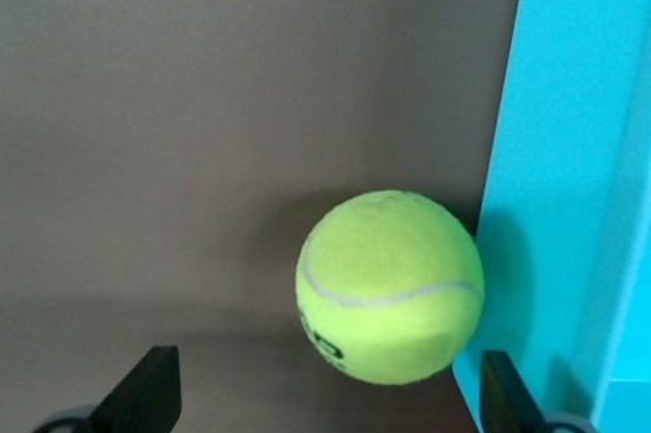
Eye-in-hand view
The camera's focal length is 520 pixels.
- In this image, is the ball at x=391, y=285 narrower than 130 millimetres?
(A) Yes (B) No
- A
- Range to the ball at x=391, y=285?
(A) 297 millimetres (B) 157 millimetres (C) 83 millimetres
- B
